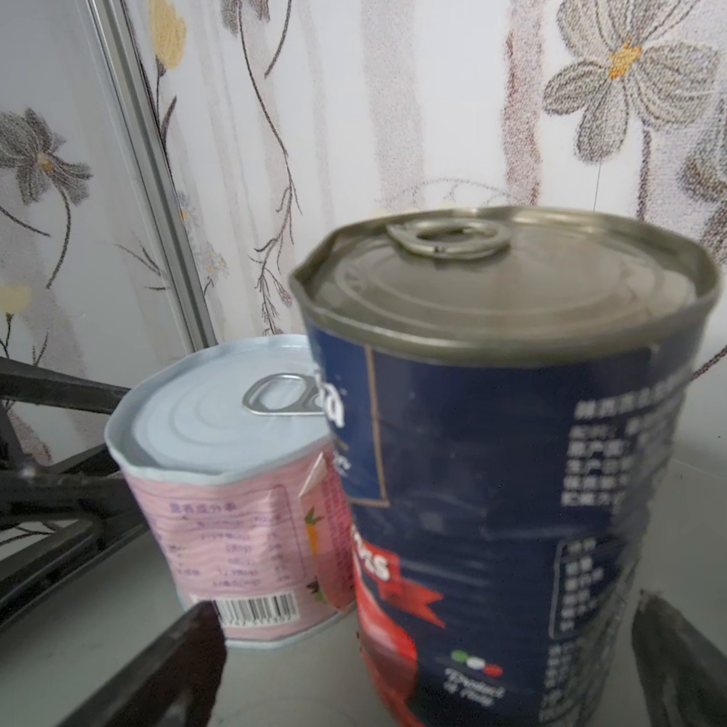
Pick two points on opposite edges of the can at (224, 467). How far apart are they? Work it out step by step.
Actual size ≈ 9.3 cm
Endpoints: (197, 353), (269, 647)
Apparent size = sqrt((269 - 197)^2 + (647 - 353)^2) = 303 px
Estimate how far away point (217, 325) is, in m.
0.702
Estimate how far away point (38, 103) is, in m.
0.517
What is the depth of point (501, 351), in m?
0.058
